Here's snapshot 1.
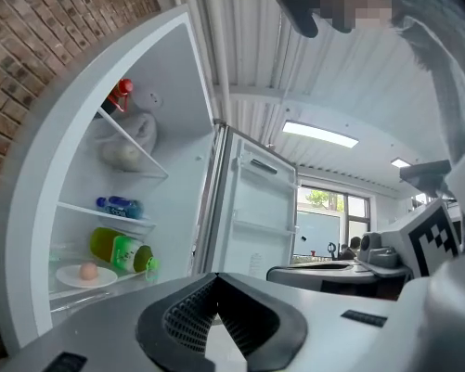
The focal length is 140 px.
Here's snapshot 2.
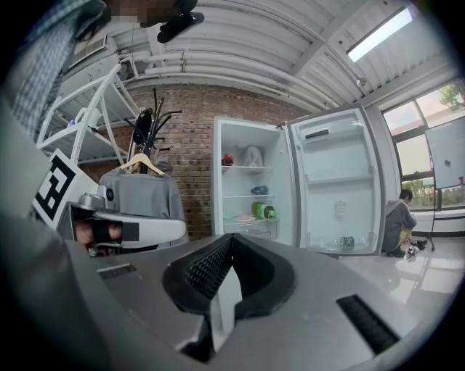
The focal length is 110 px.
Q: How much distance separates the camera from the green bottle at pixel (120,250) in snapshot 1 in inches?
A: 12.7 in
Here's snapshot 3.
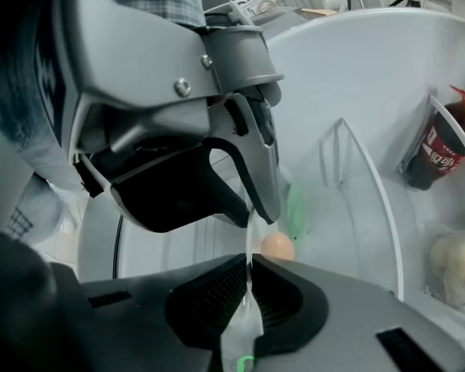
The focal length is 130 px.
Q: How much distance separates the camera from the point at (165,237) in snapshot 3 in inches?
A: 8.3 in
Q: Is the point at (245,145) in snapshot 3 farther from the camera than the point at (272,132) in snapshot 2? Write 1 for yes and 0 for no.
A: 0
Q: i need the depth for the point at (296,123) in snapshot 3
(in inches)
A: 7.4 in
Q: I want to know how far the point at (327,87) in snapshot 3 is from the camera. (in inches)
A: 4.9 in
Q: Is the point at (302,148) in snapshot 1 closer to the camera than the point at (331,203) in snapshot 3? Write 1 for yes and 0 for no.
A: 0
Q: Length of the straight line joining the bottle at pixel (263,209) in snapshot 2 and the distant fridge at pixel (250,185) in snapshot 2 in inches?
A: 13.8 in
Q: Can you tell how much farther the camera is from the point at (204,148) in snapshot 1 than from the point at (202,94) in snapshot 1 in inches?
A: 5.7 in
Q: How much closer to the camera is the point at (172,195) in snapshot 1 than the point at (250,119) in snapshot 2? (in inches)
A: 31.3 in
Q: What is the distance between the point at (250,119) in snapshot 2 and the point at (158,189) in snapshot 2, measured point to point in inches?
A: 51.1 in
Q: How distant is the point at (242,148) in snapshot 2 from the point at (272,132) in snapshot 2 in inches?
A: 11.7 in
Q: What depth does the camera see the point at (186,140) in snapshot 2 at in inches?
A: 42.6 in
